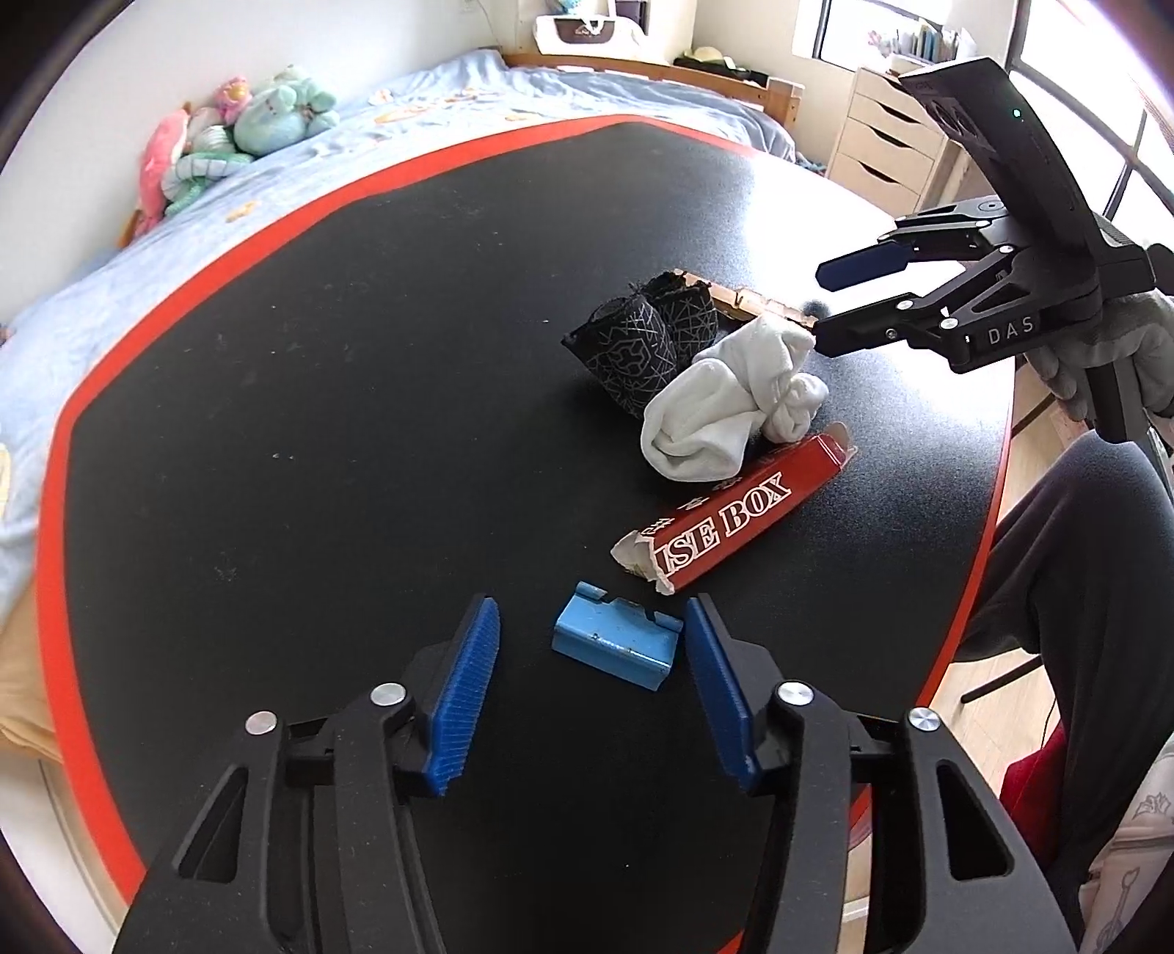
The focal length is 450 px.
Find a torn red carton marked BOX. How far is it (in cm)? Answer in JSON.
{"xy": [734, 525], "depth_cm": 12.5}
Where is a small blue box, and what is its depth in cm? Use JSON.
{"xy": [615, 644], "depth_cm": 11.1}
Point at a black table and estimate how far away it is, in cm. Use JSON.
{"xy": [331, 412], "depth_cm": 16.0}
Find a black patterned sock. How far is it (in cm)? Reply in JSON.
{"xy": [646, 346], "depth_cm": 14.0}
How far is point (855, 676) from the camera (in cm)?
11.7
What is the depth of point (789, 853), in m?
0.041
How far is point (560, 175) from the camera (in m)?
0.283
